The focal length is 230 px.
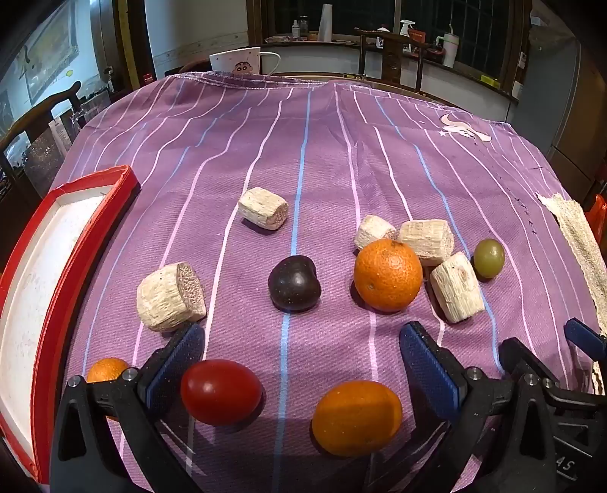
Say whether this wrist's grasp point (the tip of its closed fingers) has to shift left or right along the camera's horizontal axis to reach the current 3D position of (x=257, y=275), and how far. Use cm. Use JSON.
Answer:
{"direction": "left", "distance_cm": 2.5}

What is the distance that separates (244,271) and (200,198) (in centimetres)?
8.0

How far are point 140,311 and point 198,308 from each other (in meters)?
0.032

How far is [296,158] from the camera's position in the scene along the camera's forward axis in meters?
0.197

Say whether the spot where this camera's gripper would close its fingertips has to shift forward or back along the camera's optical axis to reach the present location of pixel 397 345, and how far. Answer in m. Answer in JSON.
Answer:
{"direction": "back", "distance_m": 0.026}

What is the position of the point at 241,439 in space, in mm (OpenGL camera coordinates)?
(-27, -83, -79)

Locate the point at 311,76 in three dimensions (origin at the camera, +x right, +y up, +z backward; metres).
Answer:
(0.024, 0.493, -0.505)

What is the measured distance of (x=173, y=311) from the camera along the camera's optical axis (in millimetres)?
94

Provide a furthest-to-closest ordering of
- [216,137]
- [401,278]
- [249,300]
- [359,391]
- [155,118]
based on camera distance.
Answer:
[155,118]
[216,137]
[249,300]
[401,278]
[359,391]

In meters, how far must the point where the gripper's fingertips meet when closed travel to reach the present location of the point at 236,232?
0.069

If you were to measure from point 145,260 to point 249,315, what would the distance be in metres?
0.088

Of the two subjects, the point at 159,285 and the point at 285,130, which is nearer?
the point at 159,285

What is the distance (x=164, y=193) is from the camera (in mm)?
173

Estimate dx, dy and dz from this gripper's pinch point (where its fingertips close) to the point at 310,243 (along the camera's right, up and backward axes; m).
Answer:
(0.005, 0.042, -0.014)

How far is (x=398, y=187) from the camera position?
0.587 ft

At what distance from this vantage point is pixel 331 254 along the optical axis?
140mm

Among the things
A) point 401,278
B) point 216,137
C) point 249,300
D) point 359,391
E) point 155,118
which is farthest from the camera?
point 155,118

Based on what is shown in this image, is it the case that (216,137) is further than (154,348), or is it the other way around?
(216,137)

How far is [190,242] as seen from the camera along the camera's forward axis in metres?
0.145

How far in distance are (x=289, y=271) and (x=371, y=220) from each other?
0.057m

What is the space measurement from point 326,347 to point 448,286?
71mm

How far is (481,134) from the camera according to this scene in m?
0.286

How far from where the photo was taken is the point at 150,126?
0.250 meters

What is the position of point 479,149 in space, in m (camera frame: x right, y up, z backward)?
(0.253, 0.151, -0.235)

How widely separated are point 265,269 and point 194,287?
42mm

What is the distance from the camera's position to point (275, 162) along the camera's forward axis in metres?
0.192

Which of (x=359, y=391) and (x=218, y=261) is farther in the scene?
(x=218, y=261)
